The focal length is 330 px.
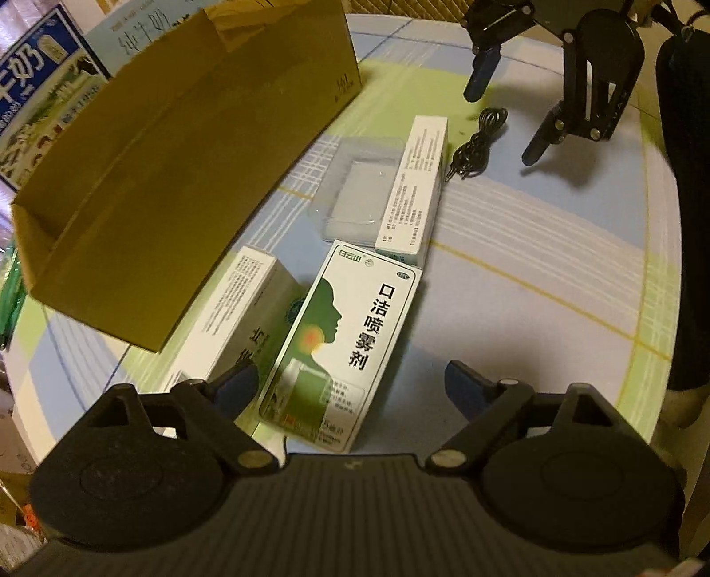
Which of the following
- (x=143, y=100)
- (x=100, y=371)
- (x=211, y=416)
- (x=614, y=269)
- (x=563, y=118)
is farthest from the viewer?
(x=143, y=100)

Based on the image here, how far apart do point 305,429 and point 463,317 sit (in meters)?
0.116

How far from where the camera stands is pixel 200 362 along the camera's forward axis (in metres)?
0.146

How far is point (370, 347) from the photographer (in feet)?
0.564

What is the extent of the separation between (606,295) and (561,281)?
1.51 inches

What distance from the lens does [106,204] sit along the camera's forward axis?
0.150 meters

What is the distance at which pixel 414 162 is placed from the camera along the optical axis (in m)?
0.211

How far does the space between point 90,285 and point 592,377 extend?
320 mm

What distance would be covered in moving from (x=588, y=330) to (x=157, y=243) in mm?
293

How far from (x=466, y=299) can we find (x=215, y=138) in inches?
7.93

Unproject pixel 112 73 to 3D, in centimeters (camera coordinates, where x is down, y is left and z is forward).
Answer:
(-32.4, 36.8, 32.6)

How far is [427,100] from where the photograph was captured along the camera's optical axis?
0.295 meters

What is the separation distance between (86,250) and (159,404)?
5.29 inches

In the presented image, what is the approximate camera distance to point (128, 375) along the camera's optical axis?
0.773 ft

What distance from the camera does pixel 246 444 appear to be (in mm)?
65

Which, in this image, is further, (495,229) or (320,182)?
(320,182)

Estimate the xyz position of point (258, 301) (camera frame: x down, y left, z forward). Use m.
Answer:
(0.008, 0.047, 0.160)

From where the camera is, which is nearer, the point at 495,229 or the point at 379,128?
the point at 495,229

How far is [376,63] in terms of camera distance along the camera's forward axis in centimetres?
34.4

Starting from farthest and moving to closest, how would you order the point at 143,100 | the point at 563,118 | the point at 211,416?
the point at 143,100, the point at 563,118, the point at 211,416

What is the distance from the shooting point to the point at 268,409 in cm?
16.2

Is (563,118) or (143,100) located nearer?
(563,118)

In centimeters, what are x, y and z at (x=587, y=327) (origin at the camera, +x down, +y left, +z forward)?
(2.8, -15.3, 17.5)
